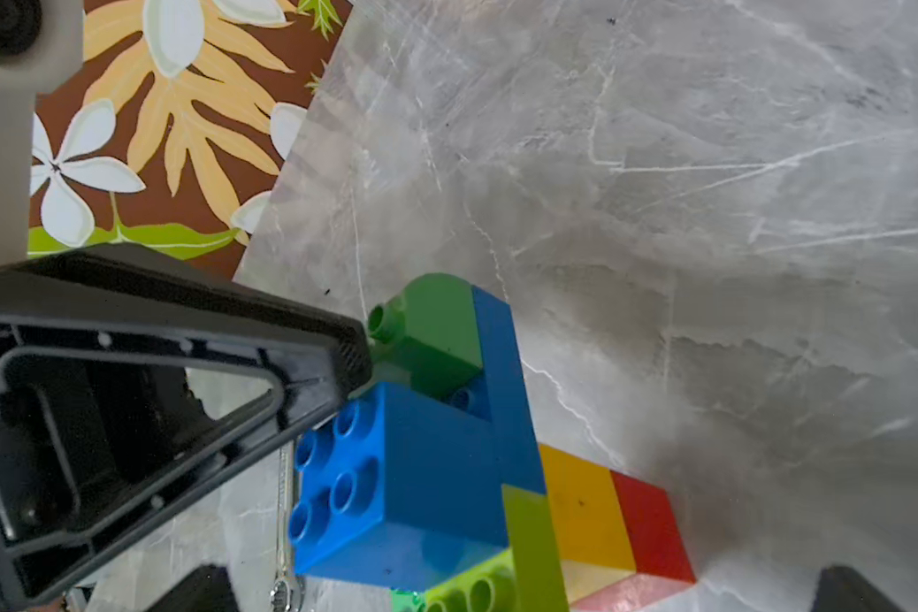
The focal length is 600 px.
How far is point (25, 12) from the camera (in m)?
0.137
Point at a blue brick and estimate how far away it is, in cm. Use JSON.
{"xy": [396, 517], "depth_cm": 12.5}
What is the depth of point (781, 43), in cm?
27.3
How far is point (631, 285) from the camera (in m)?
0.276
